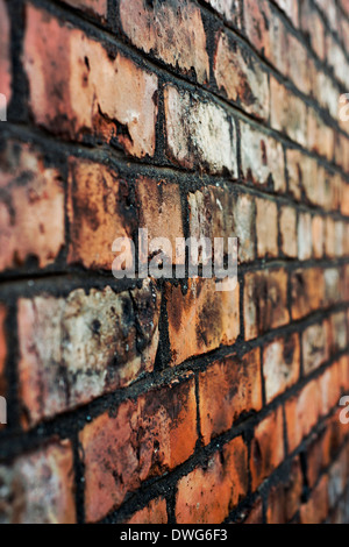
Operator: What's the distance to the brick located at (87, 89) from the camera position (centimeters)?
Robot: 57.9 cm.
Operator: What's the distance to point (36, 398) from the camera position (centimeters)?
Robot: 52.8 cm.
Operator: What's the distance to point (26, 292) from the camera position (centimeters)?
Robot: 52.3 cm.
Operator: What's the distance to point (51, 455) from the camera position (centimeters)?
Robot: 54.0 cm.
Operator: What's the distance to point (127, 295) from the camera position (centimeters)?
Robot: 62.5 cm.
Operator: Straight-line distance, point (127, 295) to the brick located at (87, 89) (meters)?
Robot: 0.167 m.
